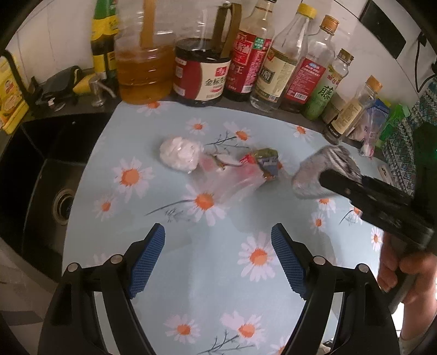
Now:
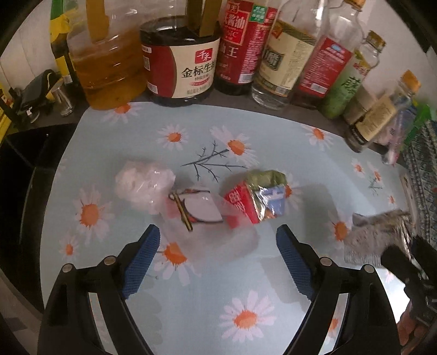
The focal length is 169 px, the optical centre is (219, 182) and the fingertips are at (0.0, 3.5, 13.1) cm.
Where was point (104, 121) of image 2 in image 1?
[139, 112]
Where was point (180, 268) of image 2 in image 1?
[207, 212]
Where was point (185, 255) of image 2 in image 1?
[211, 202]
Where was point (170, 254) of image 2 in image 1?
[200, 202]
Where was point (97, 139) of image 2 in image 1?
[135, 125]
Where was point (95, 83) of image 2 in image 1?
[134, 81]
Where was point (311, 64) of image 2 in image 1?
[294, 78]
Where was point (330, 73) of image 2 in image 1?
[309, 84]
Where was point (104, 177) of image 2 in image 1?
[143, 151]
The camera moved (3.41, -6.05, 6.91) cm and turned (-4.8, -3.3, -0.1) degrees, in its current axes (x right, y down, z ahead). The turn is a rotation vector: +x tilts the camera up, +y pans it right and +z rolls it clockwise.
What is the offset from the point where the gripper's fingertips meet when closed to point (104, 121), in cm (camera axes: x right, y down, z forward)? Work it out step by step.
In image 1: (139, 112)
Lens distortion: too large to triangulate
Depth by eye ≈ 18.9 cm
Right of the camera ≈ -16.5 cm
Down from the camera ≈ -8.8 cm
Offset = (right, down, depth) - fingertips = (-16.5, -8.8, 18.9) - (0.0, 3.5, 13.1) = (-16.5, -12.3, 5.8) cm
Between the fingers? no
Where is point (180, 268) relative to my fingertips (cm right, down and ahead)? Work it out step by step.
In image 1: (207, 212)
Lens distortion: too large to triangulate
Depth by eye ≈ 14.0 cm
Right of the camera ≈ -3.7 cm
Down from the camera ≈ 8.1 cm
Offset = (right, down, depth) - fingertips = (-3.7, 8.1, 14.0) - (0.0, 3.5, 13.1) = (-3.7, 4.6, 0.9) cm
Between the fingers? no
